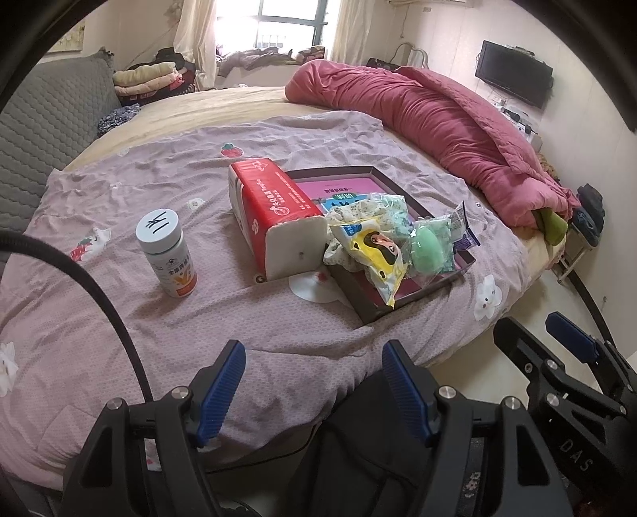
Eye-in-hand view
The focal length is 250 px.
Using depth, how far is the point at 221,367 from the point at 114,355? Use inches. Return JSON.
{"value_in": 8.8}
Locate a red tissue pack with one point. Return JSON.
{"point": [275, 215]}
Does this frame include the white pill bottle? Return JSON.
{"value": true}
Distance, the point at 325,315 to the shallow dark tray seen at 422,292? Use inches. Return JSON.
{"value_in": 5.2}
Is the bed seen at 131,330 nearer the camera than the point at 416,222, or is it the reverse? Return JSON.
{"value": "bed seen at 131,330"}
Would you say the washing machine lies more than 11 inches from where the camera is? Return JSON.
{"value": null}
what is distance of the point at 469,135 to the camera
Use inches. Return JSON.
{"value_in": 22.3}
